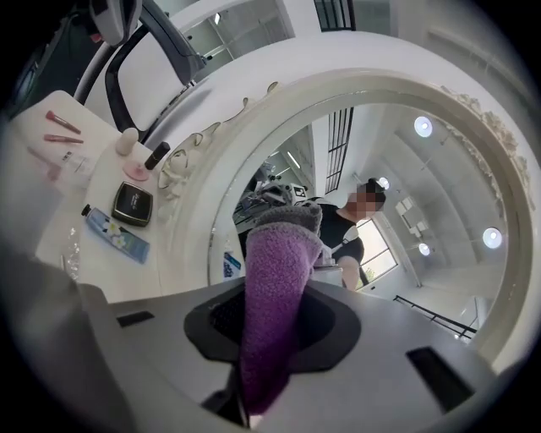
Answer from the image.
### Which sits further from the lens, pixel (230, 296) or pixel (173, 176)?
pixel (173, 176)

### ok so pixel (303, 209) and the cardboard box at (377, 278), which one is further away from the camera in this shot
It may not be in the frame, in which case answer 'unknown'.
unknown

